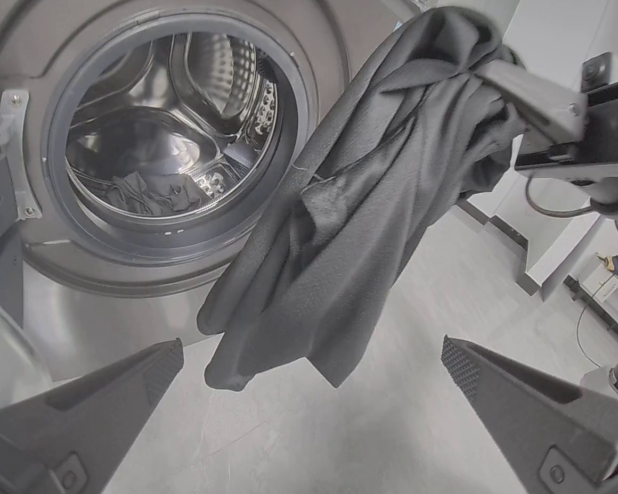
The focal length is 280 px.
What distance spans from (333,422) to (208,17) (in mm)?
765

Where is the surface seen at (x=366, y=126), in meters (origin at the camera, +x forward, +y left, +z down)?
(0.128, -0.029, -0.060)

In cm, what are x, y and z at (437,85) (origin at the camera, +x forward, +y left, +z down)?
(12.1, -6.8, -8.2)

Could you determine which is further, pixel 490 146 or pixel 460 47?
pixel 490 146

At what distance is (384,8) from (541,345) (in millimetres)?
1694

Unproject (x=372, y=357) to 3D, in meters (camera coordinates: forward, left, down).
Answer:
(0.797, -0.184, 0.330)

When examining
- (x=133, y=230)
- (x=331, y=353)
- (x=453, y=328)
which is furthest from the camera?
(x=453, y=328)

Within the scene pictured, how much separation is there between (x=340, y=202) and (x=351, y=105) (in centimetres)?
5.0

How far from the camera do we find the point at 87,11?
0.132m

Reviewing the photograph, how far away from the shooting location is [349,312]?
0.162 meters

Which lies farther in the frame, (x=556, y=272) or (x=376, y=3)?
(x=556, y=272)

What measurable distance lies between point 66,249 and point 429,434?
881mm

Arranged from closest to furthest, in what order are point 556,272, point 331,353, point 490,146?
point 490,146
point 331,353
point 556,272

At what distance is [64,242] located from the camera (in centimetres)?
26.1

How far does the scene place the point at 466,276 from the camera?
4.664ft

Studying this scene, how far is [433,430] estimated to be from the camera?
66.8cm

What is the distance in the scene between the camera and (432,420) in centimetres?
69.2

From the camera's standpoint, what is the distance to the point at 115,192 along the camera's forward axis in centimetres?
44.8

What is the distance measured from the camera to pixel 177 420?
0.480 m

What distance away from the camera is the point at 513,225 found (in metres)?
2.164

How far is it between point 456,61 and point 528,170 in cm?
12.0

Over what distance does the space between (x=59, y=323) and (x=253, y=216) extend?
34.8 cm

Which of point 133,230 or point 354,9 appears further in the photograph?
point 133,230
